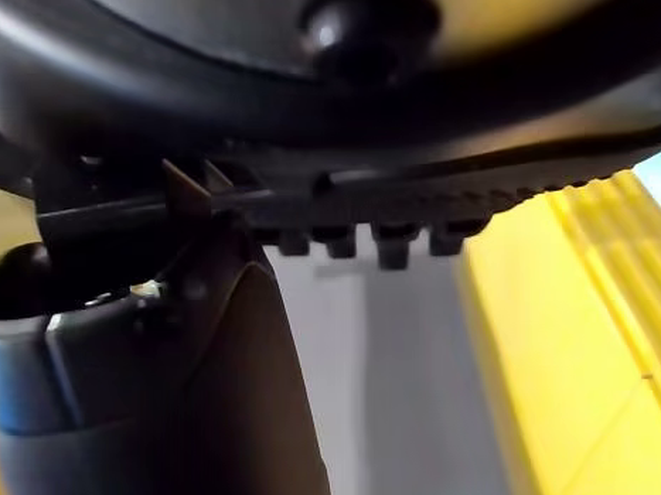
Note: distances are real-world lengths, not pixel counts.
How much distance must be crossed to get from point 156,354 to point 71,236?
2.6 centimetres

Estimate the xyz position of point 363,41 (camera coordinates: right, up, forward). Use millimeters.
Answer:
(4, 26, 58)

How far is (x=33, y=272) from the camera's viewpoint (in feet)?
0.232

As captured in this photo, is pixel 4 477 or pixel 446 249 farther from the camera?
pixel 446 249

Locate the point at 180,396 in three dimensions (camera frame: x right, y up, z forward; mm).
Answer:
(-22, -22, 60)

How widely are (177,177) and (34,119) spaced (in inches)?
0.80

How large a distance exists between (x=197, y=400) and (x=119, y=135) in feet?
0.133

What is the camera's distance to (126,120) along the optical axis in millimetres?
62

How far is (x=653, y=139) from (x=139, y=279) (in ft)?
0.279

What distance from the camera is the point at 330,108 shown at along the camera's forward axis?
62 mm

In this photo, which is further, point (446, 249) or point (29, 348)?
point (446, 249)

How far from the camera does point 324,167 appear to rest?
6.8cm

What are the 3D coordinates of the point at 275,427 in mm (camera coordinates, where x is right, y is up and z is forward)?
(-10, -33, 76)

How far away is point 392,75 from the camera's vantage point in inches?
2.41

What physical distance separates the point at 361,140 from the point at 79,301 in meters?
0.054

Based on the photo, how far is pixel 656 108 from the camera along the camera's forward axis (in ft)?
0.209

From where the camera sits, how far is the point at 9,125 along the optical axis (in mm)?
64

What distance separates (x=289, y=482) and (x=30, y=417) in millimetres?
45

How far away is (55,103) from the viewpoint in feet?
0.199

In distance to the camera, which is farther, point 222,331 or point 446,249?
point 446,249

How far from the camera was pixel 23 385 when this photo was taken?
5.8cm
